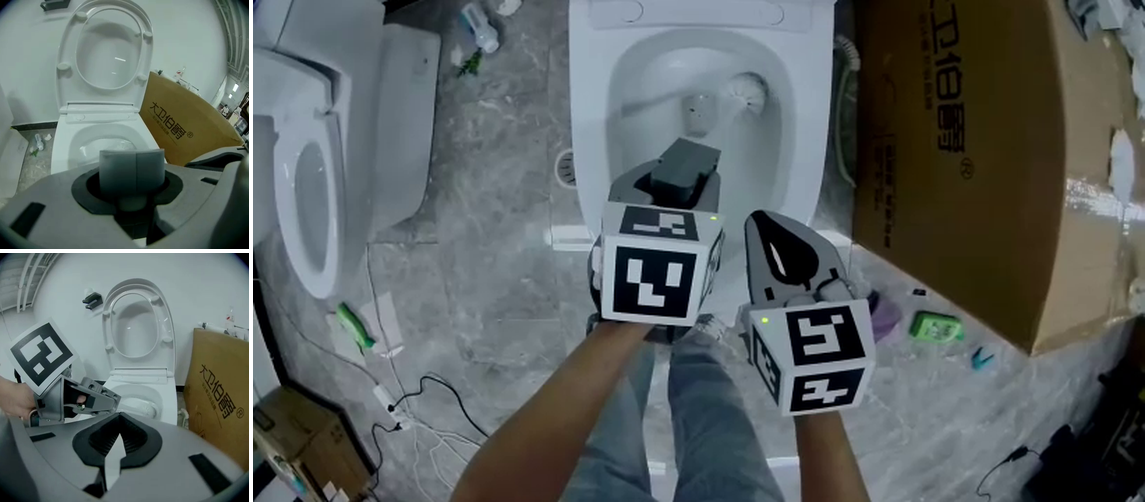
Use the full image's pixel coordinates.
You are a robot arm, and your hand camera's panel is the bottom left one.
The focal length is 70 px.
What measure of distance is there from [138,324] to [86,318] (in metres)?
0.689

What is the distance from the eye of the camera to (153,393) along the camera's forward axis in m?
0.333

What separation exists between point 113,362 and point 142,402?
0.300m

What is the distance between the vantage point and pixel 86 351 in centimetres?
90.5

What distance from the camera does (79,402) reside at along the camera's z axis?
0.318ft

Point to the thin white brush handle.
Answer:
(114, 458)

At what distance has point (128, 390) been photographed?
413 millimetres

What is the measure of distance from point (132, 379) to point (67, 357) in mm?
344

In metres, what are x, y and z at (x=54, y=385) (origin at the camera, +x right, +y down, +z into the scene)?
(-0.072, 0.008, 0.058)

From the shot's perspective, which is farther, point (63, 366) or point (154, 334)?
point (154, 334)

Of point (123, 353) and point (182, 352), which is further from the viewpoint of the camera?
point (182, 352)

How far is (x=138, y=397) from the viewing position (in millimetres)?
422

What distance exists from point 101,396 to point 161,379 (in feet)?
1.003

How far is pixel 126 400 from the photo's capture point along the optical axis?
0.447m

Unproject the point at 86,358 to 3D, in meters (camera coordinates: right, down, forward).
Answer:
(-0.560, -0.278, 0.984)

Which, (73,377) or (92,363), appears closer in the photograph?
(73,377)

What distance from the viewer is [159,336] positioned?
0.942 feet

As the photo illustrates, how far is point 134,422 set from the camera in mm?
76
